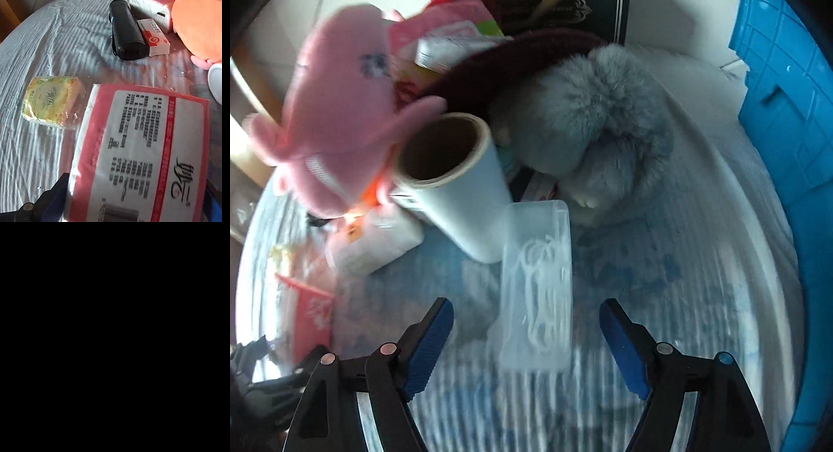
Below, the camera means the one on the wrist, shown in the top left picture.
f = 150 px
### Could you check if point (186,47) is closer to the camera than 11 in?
Yep

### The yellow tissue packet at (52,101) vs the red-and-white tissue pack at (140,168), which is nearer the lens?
The red-and-white tissue pack

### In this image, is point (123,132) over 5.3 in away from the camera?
Nope

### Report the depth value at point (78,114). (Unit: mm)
161 mm

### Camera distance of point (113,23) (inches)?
7.7 in

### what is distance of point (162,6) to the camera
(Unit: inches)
6.2 in

